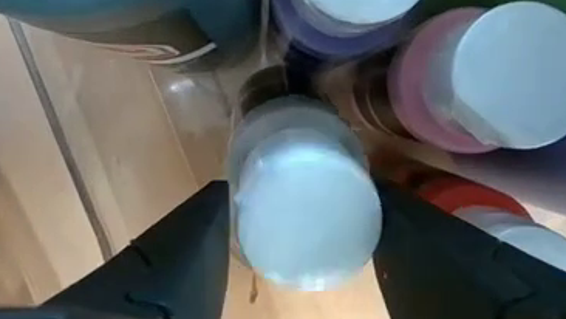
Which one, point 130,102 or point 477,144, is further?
point 130,102

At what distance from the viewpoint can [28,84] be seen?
0.19 meters

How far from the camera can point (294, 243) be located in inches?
3.71

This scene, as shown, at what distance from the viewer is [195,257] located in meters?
0.07

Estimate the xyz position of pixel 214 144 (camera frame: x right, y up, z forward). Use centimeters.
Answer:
(-2.7, 0.6, 19.5)

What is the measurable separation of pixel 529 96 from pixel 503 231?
0.03 m

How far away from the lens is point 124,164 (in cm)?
19.5

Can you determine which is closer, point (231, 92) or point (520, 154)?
point (520, 154)

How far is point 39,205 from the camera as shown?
195 millimetres

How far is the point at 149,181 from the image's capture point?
0.20 m

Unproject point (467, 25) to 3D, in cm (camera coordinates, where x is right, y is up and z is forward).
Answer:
(3.5, 2.6, 9.6)

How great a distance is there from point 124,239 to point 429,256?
14.7cm

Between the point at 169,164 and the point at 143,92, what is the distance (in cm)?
3.0

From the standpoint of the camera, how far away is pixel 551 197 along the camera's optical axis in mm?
118

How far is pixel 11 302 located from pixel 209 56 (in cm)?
14.0

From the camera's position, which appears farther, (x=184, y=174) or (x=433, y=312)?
(x=184, y=174)

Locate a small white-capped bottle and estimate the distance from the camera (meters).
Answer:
(306,205), 0.093 meters

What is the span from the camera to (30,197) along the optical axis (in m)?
0.20
